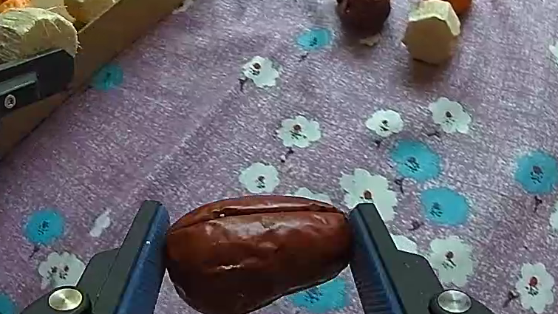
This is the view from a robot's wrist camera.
Q: Before I go further, how long is the red date at (259, 254)? Roughly is fine. Use a full sentence.
A: The object referred to as the red date at (259, 254) is roughly 5 cm long.
Q: Give the depth of the red date at (259, 254) relative to the camera. Roughly is fine. Use a full sentence.
A: Measured from the camera, the red date at (259, 254) is 10 cm away.
